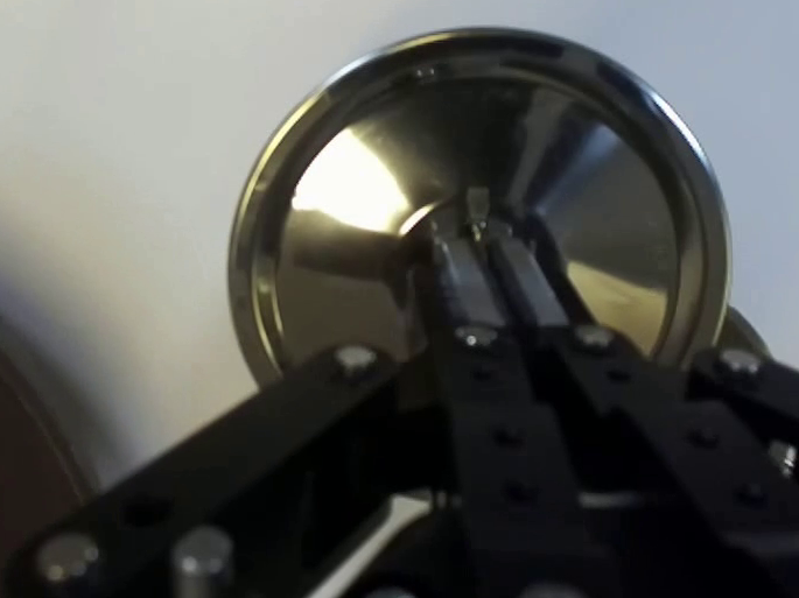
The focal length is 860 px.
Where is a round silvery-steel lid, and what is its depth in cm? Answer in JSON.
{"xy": [495, 114], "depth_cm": 18.8}
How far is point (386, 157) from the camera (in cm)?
19.1
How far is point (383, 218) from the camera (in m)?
0.193
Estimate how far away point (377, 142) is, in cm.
19.1
